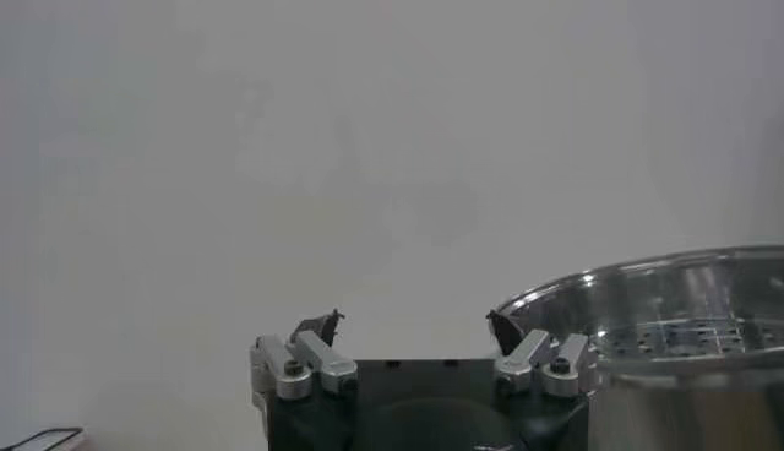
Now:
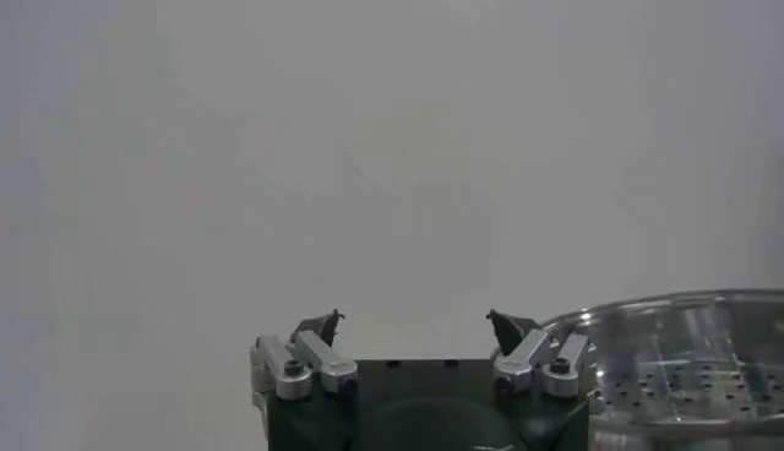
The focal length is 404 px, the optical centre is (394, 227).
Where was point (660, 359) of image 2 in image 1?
[659, 319]
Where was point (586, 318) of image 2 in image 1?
[587, 279]
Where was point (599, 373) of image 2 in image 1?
[600, 333]
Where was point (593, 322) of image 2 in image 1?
[594, 284]
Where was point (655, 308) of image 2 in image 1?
[657, 268]
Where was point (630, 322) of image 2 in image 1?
[630, 283]
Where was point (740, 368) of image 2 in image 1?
[737, 324]
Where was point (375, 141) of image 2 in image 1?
[375, 104]
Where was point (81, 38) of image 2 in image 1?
out of view
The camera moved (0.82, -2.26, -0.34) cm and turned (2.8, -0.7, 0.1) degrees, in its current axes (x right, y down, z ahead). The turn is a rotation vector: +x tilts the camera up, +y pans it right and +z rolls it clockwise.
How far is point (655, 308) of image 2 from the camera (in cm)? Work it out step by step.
Same point in image 1: (657, 268)
Lens distortion: small
Without the rotation = (657, 268) rotated by (-2.8, 0.7, -0.1) degrees = (666, 288)
Disparity in y = 288 - 308 = -20 px
Pixels from centre = 288 - 227 = 61 px
Depth = (focal length * move down - pixels from centre * move ahead) / disparity = (404 * (-2.26) - 61 * (-0.34)) / (-20) = (-913.04 - (-20.74)) / (-20) = -892.3 / (-20) = 44.6 cm
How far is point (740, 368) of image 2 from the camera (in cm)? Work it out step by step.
Same point in image 1: (737, 324)
Lens distortion: small
Without the rotation = (737, 324) rotated by (-2.8, 0.7, -0.1) degrees = (750, 346)
Disparity in y = 346 - 368 = -22 px
Pixels from centre = 346 - 227 = 119 px
Depth = (focal length * move down - pixels from centre * move ahead) / disparity = (404 * (-2.26) - 119 * (-0.34)) / (-22) = (-913.04 - (-40.46)) / (-22) = -872.58 / (-22) = 39.7 cm
